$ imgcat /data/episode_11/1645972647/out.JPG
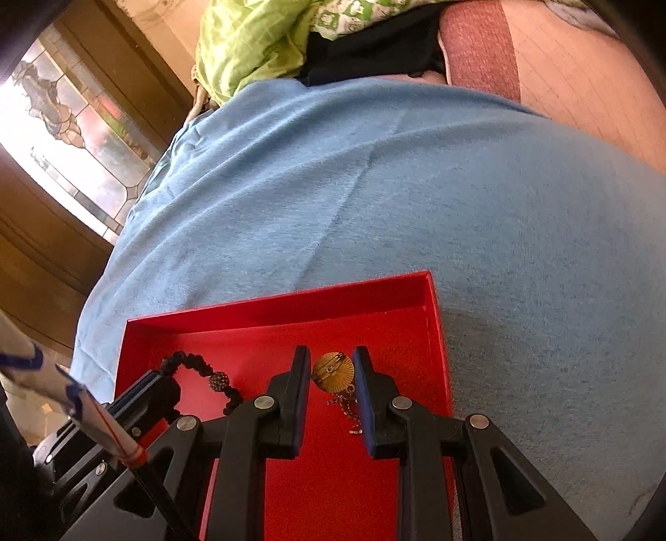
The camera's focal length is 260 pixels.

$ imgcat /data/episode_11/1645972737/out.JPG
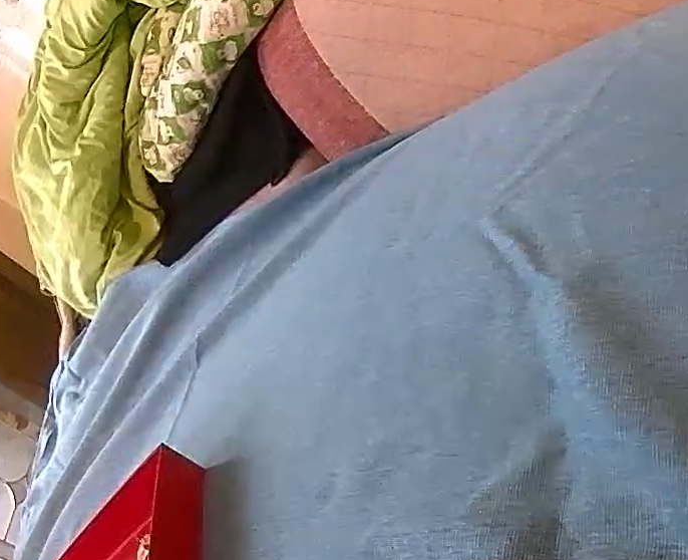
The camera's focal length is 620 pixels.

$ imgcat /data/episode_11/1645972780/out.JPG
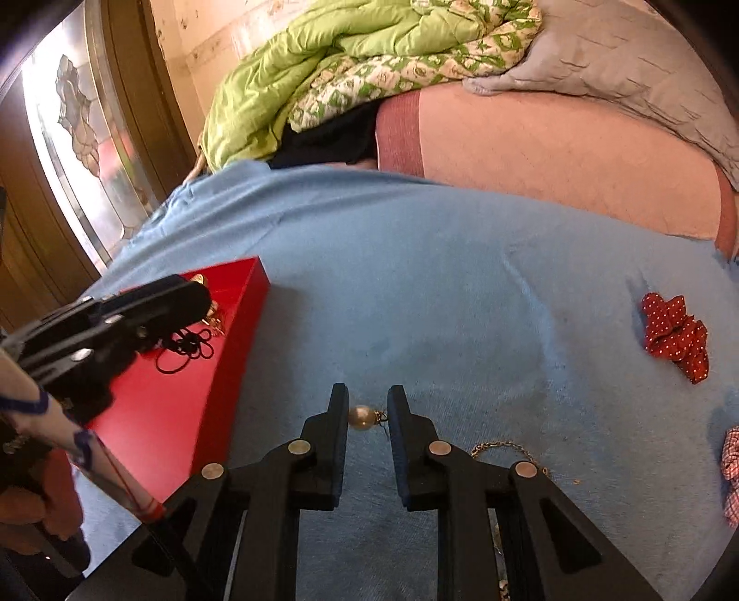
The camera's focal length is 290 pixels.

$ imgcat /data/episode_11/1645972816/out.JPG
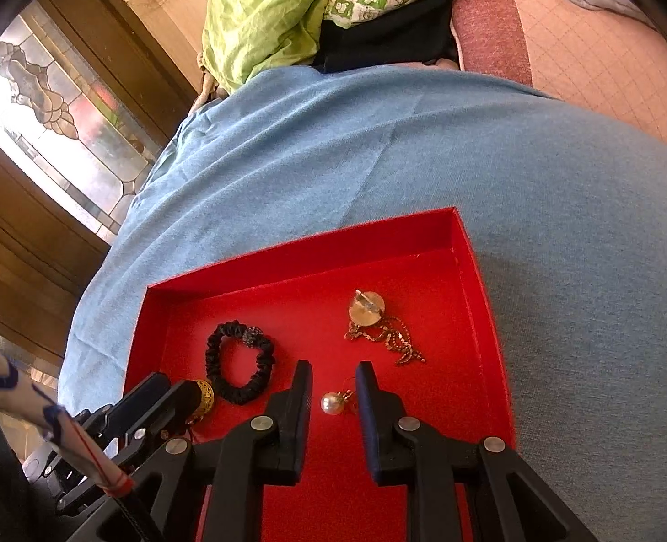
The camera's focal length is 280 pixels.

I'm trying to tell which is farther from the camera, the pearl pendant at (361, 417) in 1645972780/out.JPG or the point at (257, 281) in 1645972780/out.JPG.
the point at (257, 281) in 1645972780/out.JPG

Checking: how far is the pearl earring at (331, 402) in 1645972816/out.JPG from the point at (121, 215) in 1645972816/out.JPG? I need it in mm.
897mm

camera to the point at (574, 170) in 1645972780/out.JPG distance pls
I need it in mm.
307mm

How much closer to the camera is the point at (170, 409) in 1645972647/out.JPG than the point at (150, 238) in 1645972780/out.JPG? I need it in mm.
345mm

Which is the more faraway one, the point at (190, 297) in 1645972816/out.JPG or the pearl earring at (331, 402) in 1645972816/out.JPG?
the point at (190, 297) in 1645972816/out.JPG

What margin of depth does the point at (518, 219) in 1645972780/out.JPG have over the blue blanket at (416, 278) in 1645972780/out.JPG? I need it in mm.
51mm

